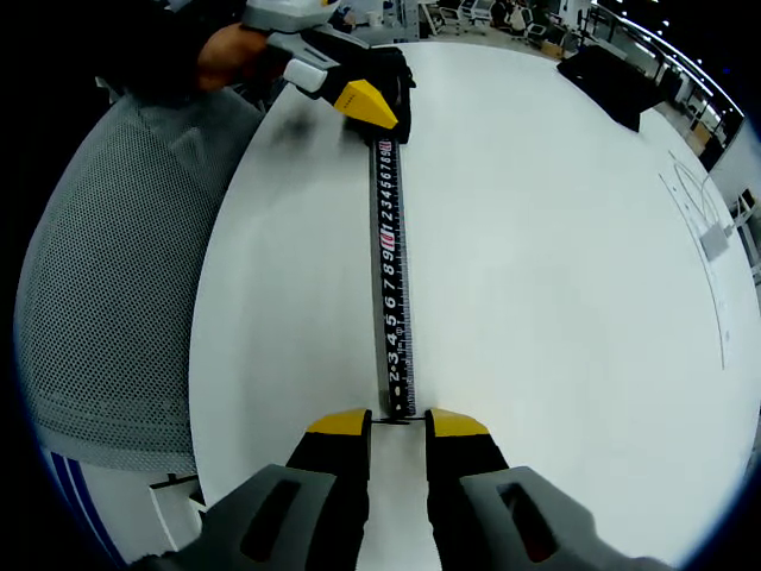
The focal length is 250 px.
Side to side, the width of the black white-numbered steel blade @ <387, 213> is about 20 mm.
